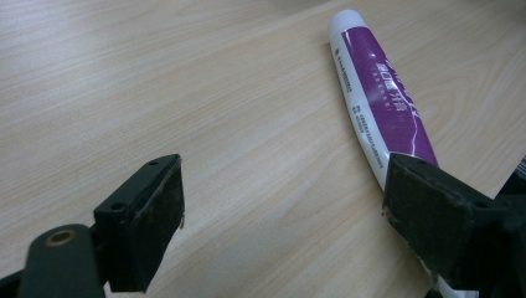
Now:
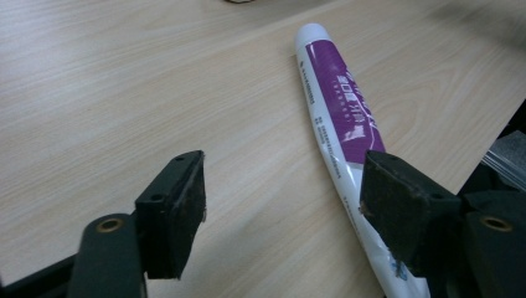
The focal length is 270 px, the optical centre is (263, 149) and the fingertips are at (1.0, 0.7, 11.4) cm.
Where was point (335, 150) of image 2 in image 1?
[375, 139]
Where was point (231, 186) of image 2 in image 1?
[265, 176]
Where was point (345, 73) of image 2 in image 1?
[384, 61]
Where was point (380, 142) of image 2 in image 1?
[423, 131]
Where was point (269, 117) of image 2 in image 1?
[305, 105]
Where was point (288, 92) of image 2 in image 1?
[322, 80]
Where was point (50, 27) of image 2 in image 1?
[72, 17]
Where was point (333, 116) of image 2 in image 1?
[372, 104]
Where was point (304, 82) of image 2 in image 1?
[340, 70]
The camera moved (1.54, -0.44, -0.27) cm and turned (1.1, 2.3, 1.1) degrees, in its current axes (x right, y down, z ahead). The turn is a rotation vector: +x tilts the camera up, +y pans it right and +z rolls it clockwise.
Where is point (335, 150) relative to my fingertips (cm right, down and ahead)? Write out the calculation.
Same point in image 1: (375, 139)
Lens distortion: small
Corrected for the turn = (375, 139) rotated by (-1.1, -2.3, -1.1) degrees = (362, 142)
Shift in x = 362 - 335 = 27 px
Pixels from centre = 362 - 263 = 99 px
Depth = (focal length * move right - pixels from centre * move ahead) / shift = (270 * 1.54 - 99 * (-0.27)) / 27 = (415.8 - (-26.73)) / 27 = 442.53 / 27 = 16.4 cm
Right of the camera = (x - centre x) * depth / focal length = (335 - 263) * 16.4 / 270 = 4.4 cm
Down from the camera = (y - centre y) * depth / focal length = (150 - 149) * 16.4 / 270 = 0.1 cm
Offset = (right, down, depth) - fingertips = (4.4, 0.1, 16.4) - (1.0, 0.7, 11.4) = (3.4, -0.6, 5.0) cm
Would the fingertips close on that exact spot? no
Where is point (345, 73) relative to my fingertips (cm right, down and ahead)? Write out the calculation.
Same point in image 1: (384, 61)
Lens distortion: small
Corrected for the turn = (384, 61) rotated by (-1.1, -2.3, -1.1) degrees = (369, 66)
Shift in x = 369 - 345 = 24 px
Pixels from centre = 369 - 263 = 106 px
Depth = (focal length * move right - pixels from centre * move ahead) / shift = (270 * 1.54 - 106 * (-0.27)) / 24 = (415.8 - (-28.62)) / 24 = 444.42 / 24 = 18.5 cm
Right of the camera = (x - centre x) * depth / focal length = (345 - 263) * 18.5 / 270 = 5.6 cm
Down from the camera = (y - centre y) * depth / focal length = (73 - 149) * 18.5 / 270 = -5.2 cm
Offset = (right, down, depth) - fingertips = (5.6, -5.2, 18.5) - (1.0, 0.7, 11.4) = (4.6, -5.9, 7.1) cm
Would the fingertips close on that exact spot? no
